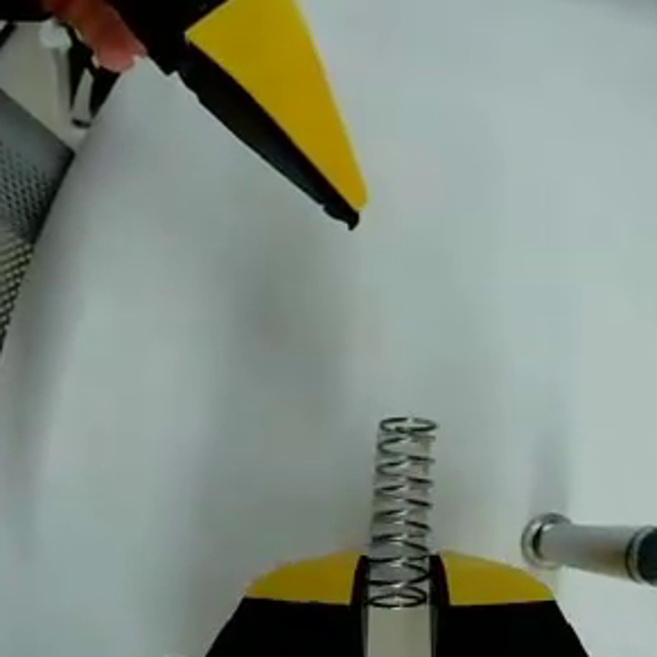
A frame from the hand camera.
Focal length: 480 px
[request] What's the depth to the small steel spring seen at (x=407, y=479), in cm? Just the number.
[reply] 12.0
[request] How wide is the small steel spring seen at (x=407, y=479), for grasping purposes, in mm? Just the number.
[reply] 15
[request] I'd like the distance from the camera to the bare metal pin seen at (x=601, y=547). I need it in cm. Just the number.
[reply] 8.5
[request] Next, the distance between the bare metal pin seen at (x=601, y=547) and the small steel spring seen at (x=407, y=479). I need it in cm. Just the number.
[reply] 5.2
